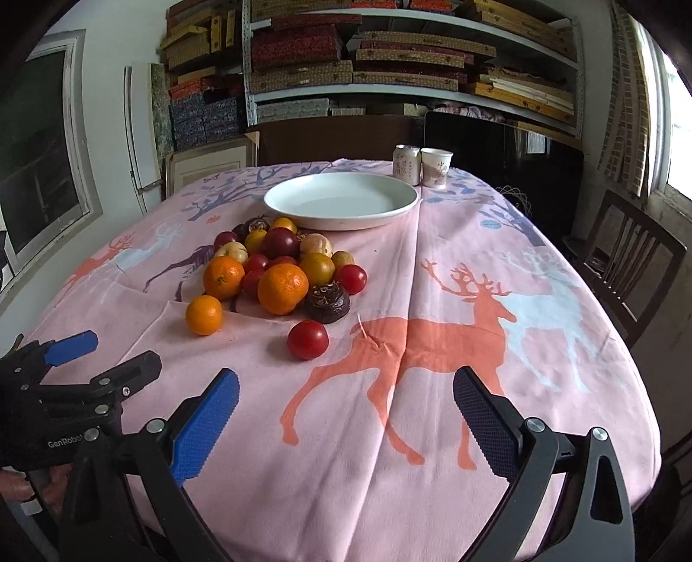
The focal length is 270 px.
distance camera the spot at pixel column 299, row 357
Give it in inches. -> Roughly 7.9 inches
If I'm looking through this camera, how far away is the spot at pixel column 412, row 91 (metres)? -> Roughly 1.010 metres
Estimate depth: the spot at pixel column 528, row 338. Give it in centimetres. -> Roughly 20.4 centimetres
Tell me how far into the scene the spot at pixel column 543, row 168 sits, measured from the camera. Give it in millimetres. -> Roughly 992 millimetres
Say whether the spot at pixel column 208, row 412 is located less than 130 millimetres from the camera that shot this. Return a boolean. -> True
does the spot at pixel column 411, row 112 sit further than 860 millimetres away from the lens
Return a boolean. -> True
